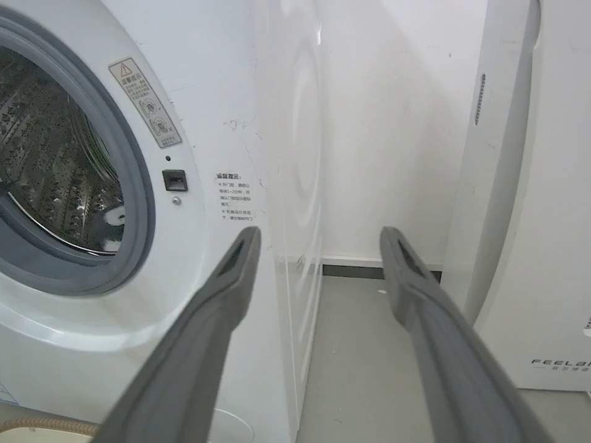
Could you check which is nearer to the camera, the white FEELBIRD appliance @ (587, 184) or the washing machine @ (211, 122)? washing machine
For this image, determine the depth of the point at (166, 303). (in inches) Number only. 15.4
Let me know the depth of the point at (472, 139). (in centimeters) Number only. 49.9
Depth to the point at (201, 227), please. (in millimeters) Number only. 328
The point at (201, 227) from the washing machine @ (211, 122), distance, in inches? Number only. 4.6
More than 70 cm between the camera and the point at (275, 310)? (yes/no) No.
